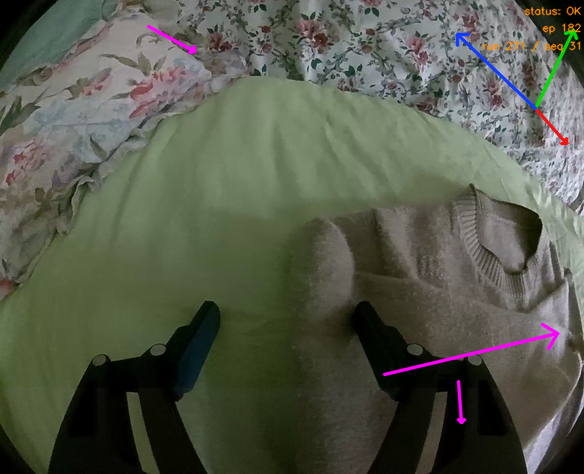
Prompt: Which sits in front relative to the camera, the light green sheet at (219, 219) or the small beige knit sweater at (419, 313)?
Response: small beige knit sweater

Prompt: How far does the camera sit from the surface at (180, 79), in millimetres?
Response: 193

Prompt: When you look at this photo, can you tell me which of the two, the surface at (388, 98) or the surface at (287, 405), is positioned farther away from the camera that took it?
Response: surface at (388, 98)

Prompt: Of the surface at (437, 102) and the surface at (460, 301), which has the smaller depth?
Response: surface at (460, 301)

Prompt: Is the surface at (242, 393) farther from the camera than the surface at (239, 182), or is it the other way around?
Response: surface at (239, 182)

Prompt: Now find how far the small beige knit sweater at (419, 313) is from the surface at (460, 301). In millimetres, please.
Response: 42

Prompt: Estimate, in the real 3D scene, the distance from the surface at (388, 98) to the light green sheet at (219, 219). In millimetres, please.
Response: 294

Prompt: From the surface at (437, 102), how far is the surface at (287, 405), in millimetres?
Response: 391

